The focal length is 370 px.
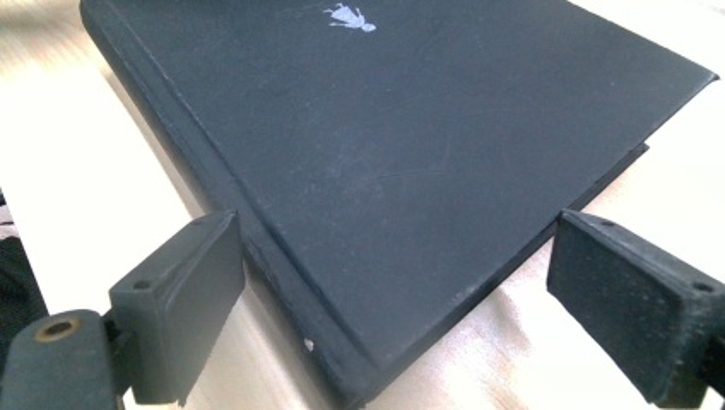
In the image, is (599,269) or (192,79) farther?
(192,79)

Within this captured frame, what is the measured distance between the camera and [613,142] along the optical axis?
9.9 centimetres

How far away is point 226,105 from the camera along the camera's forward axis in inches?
4.81

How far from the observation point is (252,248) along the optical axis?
9.7cm

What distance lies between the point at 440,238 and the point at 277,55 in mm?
92

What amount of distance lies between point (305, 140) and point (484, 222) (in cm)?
5.6

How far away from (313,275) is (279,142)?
4.3cm

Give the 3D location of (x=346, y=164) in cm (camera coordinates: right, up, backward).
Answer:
(-0.4, 1.1, -10.4)

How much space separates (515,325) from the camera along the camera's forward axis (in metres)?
0.119

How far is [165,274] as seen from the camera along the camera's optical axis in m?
0.063

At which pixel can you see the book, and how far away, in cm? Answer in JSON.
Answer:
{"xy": [411, 144], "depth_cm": 10.5}

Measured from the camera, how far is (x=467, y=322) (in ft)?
0.397

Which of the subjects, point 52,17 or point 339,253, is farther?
point 52,17

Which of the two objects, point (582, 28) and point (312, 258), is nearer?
point (312, 258)

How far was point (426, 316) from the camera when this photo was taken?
85 mm

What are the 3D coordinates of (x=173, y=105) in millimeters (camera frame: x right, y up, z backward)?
(-65, 34, -128)

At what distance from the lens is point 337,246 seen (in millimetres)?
94

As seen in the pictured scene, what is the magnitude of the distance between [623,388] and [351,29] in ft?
0.487
